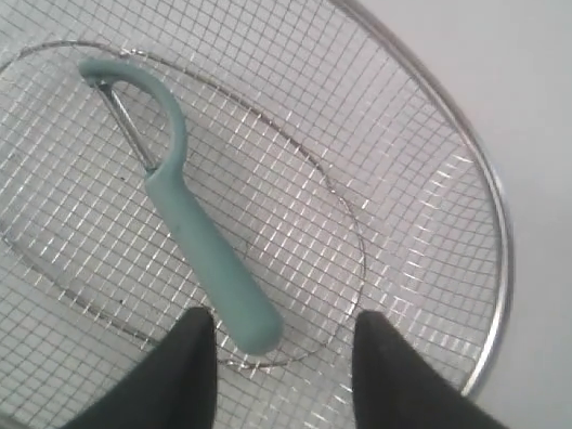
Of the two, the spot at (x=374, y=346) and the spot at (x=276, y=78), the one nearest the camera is the spot at (x=374, y=346).
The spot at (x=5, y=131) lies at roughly 26.6 centimetres from the camera.
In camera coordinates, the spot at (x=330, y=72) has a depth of 27.9 centimetres.
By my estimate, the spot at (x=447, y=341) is 28.1 centimetres from the camera.
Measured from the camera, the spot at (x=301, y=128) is 28.2 centimetres away.
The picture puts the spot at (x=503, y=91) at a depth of 30.3 centimetres.
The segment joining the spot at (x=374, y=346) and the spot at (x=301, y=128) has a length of 19.7 centimetres.
